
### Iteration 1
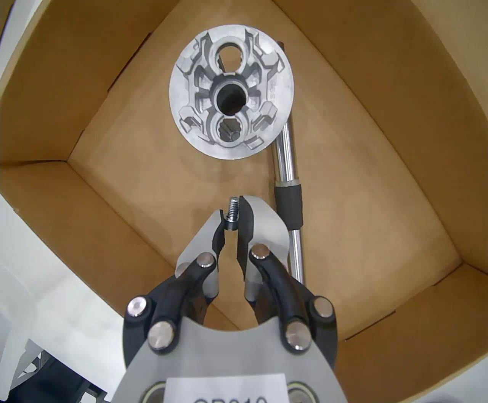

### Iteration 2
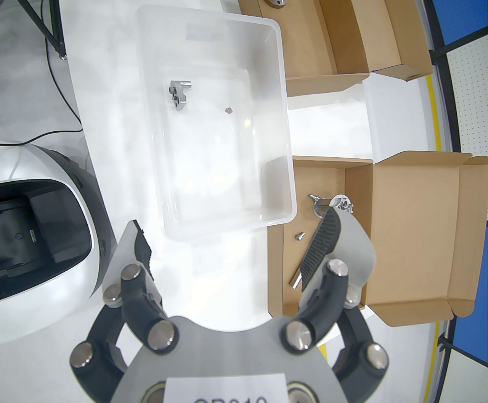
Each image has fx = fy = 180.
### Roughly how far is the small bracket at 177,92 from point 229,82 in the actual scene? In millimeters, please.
101 millimetres

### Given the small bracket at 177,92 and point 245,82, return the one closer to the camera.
the small bracket at 177,92

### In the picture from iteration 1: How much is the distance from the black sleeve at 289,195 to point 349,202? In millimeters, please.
53 millimetres

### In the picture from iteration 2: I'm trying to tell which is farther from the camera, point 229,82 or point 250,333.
point 229,82

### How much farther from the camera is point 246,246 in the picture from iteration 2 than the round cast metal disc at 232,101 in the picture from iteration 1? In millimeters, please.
279 millimetres

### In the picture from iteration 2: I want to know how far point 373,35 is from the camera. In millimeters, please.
386 millimetres

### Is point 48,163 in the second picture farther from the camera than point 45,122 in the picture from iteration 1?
yes

